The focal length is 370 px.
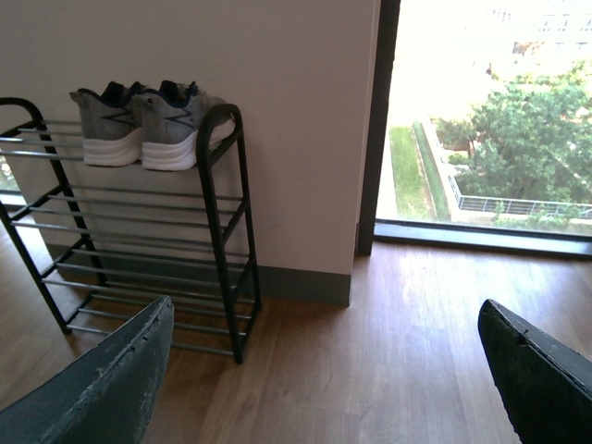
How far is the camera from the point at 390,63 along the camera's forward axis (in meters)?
0.853

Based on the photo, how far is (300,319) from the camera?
971 mm

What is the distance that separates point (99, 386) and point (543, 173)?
131.9 centimetres

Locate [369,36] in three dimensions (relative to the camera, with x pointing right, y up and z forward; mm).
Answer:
(122, 315, 607)

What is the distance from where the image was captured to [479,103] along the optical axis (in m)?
1.019

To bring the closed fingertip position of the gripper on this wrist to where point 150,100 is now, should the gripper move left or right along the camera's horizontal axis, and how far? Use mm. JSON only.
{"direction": "left", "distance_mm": 218}

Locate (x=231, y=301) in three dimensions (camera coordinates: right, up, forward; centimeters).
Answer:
(-12.9, -15.0, 73.7)

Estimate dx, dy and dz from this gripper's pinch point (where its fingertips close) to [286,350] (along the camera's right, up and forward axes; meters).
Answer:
(-0.032, -0.277, 0.790)

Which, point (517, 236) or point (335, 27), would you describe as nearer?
point (335, 27)

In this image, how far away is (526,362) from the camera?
8.1 cm

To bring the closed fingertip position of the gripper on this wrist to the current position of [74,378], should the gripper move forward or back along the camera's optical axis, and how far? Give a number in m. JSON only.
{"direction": "back", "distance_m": 0.033}

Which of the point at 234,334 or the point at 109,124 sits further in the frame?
the point at 234,334

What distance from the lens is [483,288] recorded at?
3.543ft

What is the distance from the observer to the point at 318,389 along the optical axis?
0.802 meters

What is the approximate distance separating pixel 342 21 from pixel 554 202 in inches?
37.83

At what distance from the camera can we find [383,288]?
1.074 meters

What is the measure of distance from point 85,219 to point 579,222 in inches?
56.92

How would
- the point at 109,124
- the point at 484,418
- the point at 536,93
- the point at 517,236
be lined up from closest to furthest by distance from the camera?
the point at 109,124 → the point at 484,418 → the point at 536,93 → the point at 517,236

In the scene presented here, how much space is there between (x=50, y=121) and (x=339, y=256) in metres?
0.659

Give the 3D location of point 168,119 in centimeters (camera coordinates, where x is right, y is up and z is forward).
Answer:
(-18.7, 15.6, 53.8)

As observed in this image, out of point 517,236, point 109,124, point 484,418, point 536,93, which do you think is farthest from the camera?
point 517,236

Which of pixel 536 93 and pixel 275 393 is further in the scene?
pixel 536 93

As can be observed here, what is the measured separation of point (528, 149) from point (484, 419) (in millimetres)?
764

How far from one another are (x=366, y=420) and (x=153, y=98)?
2.332 feet

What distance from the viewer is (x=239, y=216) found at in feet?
2.433

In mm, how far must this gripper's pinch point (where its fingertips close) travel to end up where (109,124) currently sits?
586

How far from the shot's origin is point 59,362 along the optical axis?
2.927ft
